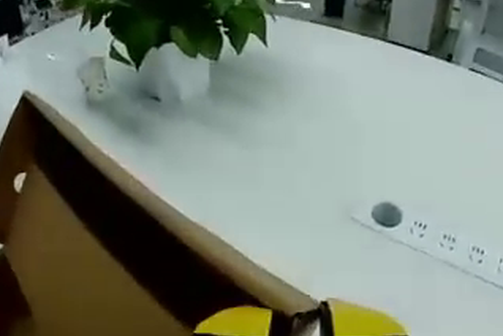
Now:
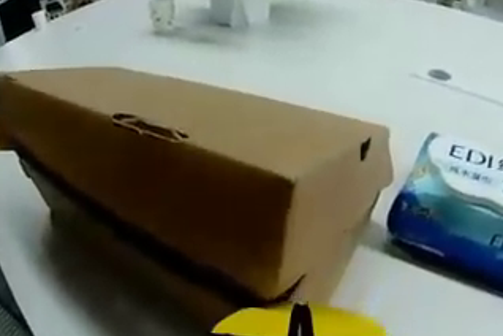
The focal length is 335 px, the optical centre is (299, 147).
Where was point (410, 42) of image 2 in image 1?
[366, 137]
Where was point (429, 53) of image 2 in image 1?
[385, 161]
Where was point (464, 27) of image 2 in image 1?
[441, 96]
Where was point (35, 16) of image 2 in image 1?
out of view
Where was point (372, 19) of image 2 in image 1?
[330, 89]
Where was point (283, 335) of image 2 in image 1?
on the gripper
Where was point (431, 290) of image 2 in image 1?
out of view
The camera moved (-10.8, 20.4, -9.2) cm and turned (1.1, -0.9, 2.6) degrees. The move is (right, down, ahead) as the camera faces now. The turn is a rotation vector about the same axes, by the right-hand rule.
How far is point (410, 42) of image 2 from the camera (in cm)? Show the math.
Same point in image 1: (366, 137)
Lens distortion: too large to triangulate
Depth by eye ~ 63.4 cm
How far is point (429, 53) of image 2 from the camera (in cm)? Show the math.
Same point in image 1: (385, 161)
Lens distortion: too large to triangulate
Depth by eye ~ 58.7 cm
